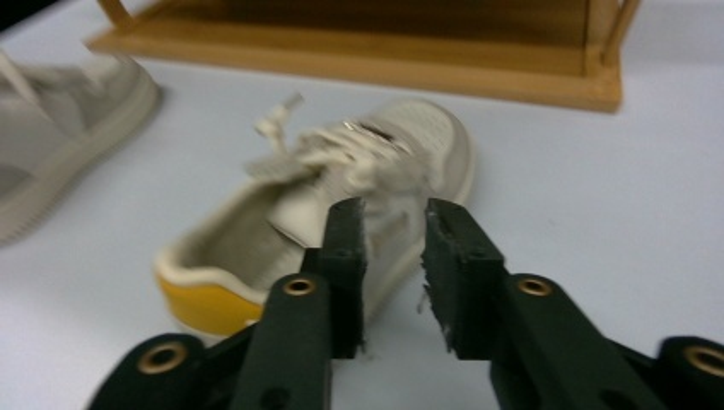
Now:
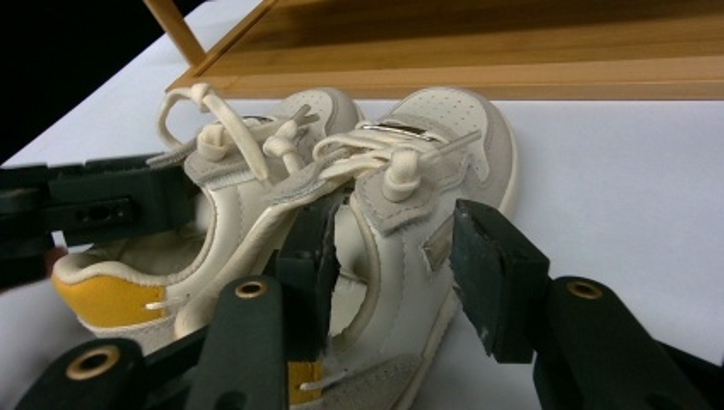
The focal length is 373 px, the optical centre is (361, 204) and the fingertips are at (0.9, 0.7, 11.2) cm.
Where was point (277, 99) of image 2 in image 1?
[189, 66]
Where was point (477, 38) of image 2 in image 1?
[351, 35]
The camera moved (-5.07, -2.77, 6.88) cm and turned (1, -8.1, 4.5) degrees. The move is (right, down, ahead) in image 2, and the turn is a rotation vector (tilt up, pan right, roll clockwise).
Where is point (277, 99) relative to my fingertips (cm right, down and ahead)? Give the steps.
In image 1: (189, 66)
Lens distortion: small
Corrected for the turn = (189, 66) rotated by (-1, 8.1, -4.5) degrees = (241, 92)
Disparity in x = 241 - 277 = -36 px
Pixels from centre = 241 - 361 = -120 px
Depth = (focal length * move right - pixels from centre * move ahead) / disparity = (373 * (-5.07) - (-120) * 6.88) / (-36) = (-1891.11 - (-825.6)) / (-36) = -1065.51 / (-36) = 29.6 cm
Right of the camera = (x - centre x) * depth / focal length = (277 - 361) * 29.6 / 373 = -6.7 cm
Down from the camera = (y - centre y) * depth / focal length = (99 - 204) * 29.6 / 373 = -8.3 cm
From the fingertips = (right, down, depth) - fingertips = (-6.7, -8.3, 29.6) - (0.9, 0.7, 11.2) = (-7.6, -9.0, 18.4) cm
Between the fingers? no
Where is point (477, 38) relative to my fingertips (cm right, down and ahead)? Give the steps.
In image 1: (351, 35)
Lens distortion: small
Corrected for the turn = (351, 35) rotated by (-1, 8.1, -4.5) degrees = (391, 41)
Disparity in x = 391 - 477 = -86 px
Pixels from centre = 391 - 361 = 30 px
Depth = (focal length * move right - pixels from centre * move ahead) / disparity = (373 * (-5.07) - 30 * 6.88) / (-86) = (-1891.11 - 206.4) / (-86) = -2097.51 / (-86) = 24.4 cm
Right of the camera = (x - centre x) * depth / focal length = (477 - 361) * 24.4 / 373 = 7.6 cm
Down from the camera = (y - centre y) * depth / focal length = (38 - 204) * 24.4 / 373 = -10.9 cm
From the fingertips = (right, down, depth) - fingertips = (7.6, -10.9, 24.4) - (0.9, 0.7, 11.2) = (6.7, -11.6, 13.2) cm
Between the fingers? no
